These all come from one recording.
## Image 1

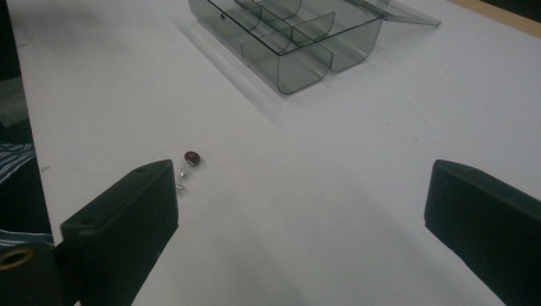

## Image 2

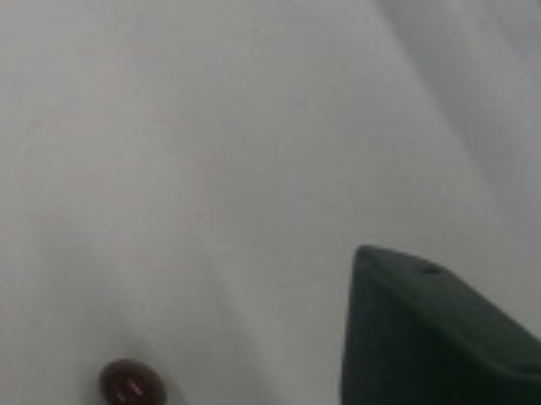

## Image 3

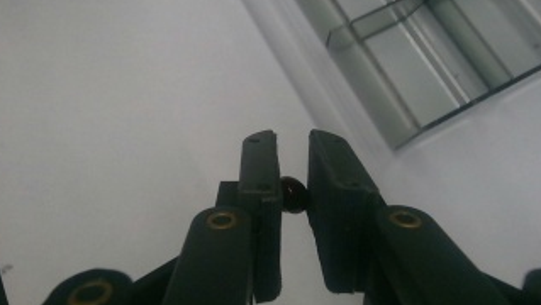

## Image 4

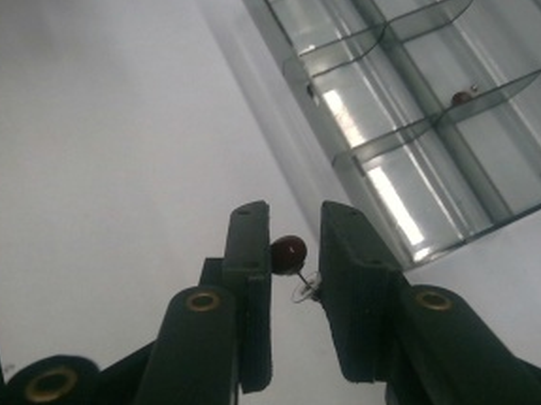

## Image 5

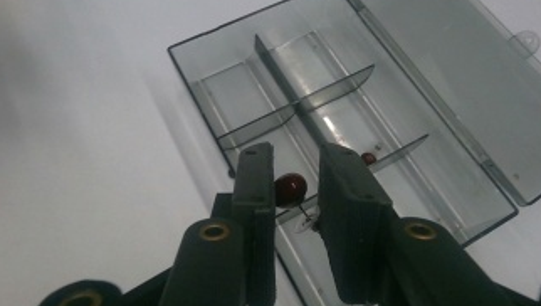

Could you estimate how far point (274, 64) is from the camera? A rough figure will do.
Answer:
~0.26 m
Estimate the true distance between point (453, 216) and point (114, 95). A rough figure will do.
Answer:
~0.24 m
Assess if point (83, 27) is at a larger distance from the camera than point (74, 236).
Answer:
yes
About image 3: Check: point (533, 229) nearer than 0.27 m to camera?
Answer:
yes
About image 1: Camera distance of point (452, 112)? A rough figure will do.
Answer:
~0.24 m
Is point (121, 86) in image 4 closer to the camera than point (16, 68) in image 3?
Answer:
no
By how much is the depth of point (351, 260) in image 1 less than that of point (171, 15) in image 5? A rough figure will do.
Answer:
0.13 m
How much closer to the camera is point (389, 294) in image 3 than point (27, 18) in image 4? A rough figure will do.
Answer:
0.18 m
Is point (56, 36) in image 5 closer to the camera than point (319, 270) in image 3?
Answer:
no
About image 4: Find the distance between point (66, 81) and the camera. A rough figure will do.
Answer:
~0.23 m
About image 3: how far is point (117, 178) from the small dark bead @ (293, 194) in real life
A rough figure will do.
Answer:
~0.11 m
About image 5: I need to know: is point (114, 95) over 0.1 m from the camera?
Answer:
yes
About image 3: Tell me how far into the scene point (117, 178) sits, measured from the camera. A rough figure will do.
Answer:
~0.18 m
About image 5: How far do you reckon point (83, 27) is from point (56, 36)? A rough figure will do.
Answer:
~0.02 m
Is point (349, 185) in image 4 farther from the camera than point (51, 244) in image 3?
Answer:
yes
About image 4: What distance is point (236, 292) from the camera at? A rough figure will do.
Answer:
~0.07 m
